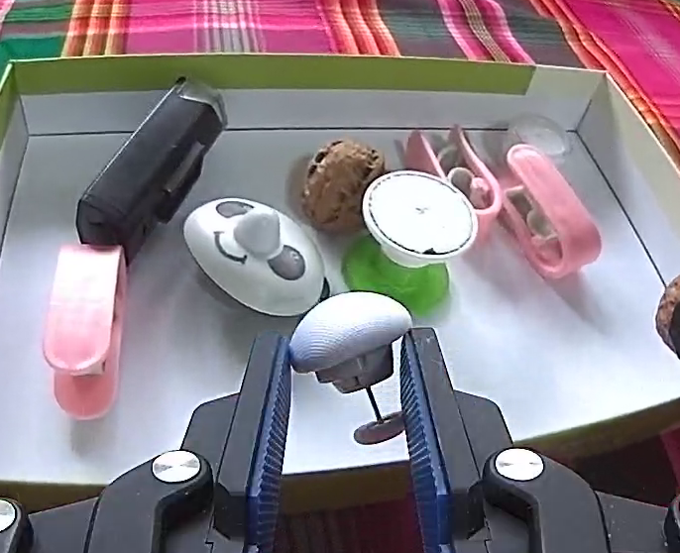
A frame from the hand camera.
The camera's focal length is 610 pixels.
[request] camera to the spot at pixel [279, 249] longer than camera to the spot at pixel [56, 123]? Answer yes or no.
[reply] no
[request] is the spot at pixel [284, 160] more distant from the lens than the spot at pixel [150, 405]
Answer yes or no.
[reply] yes
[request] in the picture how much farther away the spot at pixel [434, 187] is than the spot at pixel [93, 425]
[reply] 2.8 cm
